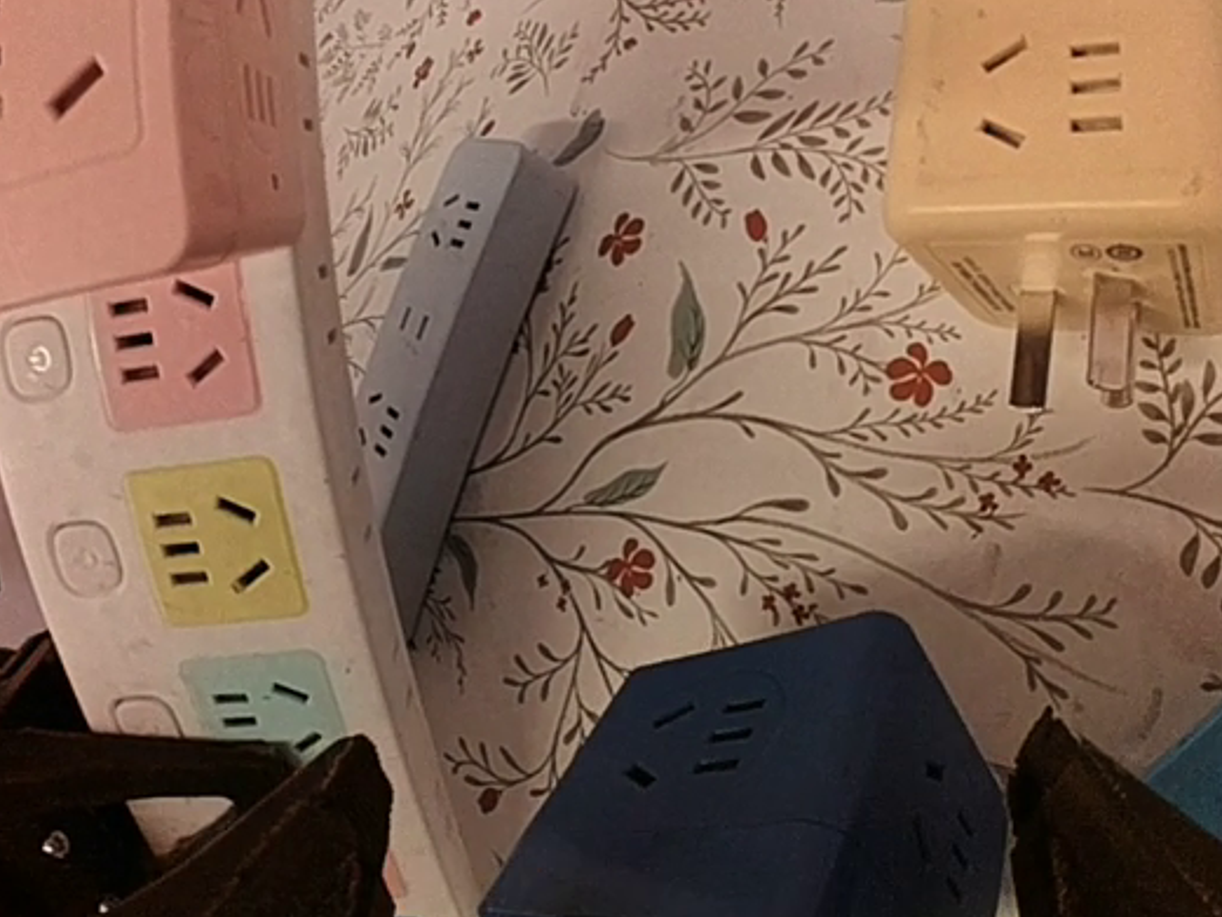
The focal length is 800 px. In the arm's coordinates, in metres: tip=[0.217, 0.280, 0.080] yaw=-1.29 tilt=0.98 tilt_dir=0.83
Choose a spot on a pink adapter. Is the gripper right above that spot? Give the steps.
Pink adapter: at (120, 120)
Spot straight below the gripper: (719, 781)
Offset right in the picture: about -0.015 m
Offset up in the picture: about 0.067 m
Picture right, in the arm's axes = (cos(yaw), sin(yaw)) = (cos(-1.29), sin(-1.29)) = (0.277, -0.961)
Picture up, in the arm's axes = (-sin(yaw), cos(yaw)) = (0.961, 0.277)
Move = offset right * picture right + offset up * picture up = -0.015 * (0.277, -0.961) + 0.067 * (0.961, 0.277) = (0.060, 0.033) m
New position = tip + move = (0.217, 0.280) + (0.060, 0.033) = (0.277, 0.313) m
Distance to move = sqrt(0.060^2 + 0.033^2) = 0.068 m
Lined up (within 0.02 m)? 0.068 >= 0.02, so no
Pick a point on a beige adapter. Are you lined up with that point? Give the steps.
Beige adapter: at (1070, 174)
Spot straight below the gripper: (719, 781)
Offset right in the picture: about 0.055 m
Offset up in the picture: about 0.075 m
Picture right, in the arm's axes = (cos(yaw), sin(yaw)) = (cos(-1.29), sin(-1.29)) = (0.277, -0.961)
Picture up, in the arm's axes = (-sin(yaw), cos(yaw)) = (0.961, 0.277)
Move = offset right * picture right + offset up * picture up = 0.055 * (0.277, -0.961) + 0.075 * (0.961, 0.277) = (0.087, -0.032) m
New position = tip + move = (0.217, 0.280) + (0.087, -0.032) = (0.304, 0.248) m
Distance to move = sqrt(0.087^2 + (-0.032)^2) = 0.093 m
Lined up (within 0.02 m)? 0.093 >= 0.02, so no
